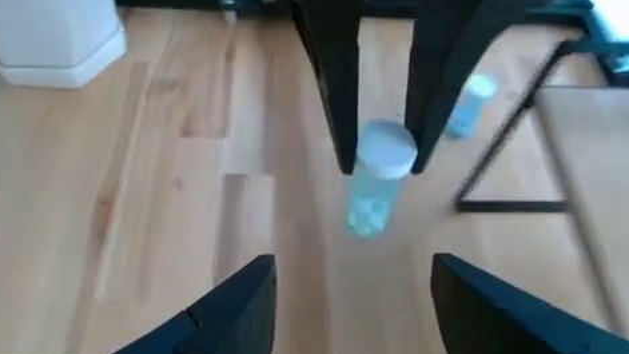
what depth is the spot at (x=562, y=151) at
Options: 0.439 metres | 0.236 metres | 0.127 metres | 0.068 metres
0.236 metres

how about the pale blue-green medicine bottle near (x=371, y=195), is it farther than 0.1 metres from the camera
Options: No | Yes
Yes

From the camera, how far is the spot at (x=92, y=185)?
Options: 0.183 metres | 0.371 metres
0.371 metres

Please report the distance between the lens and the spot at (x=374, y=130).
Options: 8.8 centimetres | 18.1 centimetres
18.1 centimetres

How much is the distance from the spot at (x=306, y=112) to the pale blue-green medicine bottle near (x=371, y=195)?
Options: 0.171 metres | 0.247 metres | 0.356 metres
0.247 metres

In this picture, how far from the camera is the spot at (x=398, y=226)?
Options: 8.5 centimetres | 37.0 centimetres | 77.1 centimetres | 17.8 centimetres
37.0 centimetres

